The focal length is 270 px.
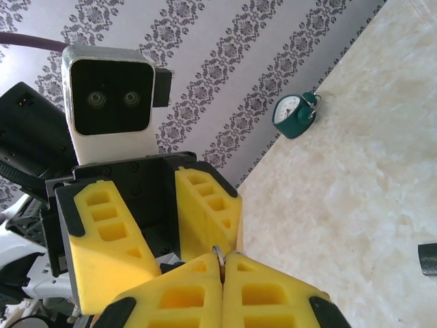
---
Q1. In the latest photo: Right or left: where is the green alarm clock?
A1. Right

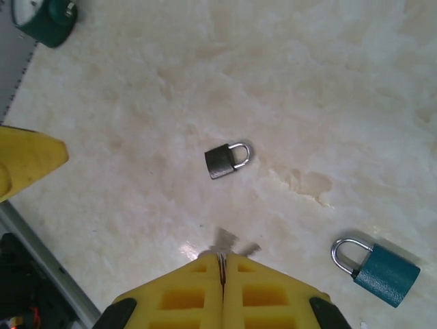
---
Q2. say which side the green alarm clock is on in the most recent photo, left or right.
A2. Left

